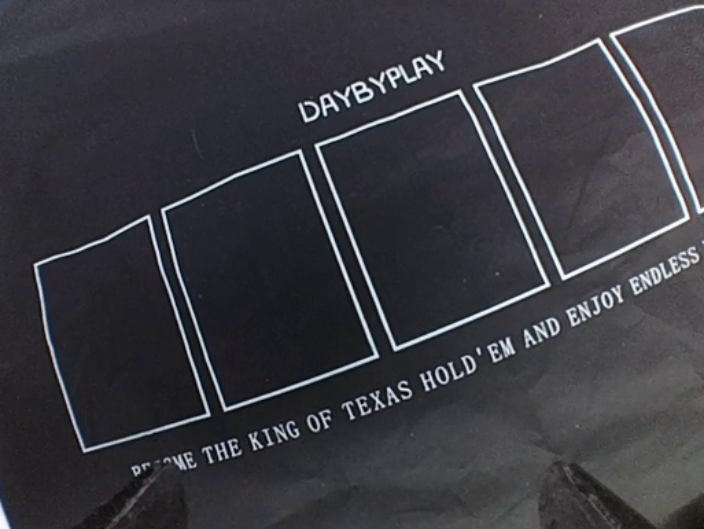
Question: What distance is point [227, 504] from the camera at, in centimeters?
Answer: 17.8

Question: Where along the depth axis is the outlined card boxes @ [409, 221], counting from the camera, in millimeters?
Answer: 191

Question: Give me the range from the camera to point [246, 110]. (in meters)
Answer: 0.209

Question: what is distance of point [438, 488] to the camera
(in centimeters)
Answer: 17.1

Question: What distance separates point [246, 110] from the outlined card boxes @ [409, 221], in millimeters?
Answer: 94

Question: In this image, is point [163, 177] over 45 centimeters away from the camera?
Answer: Nope

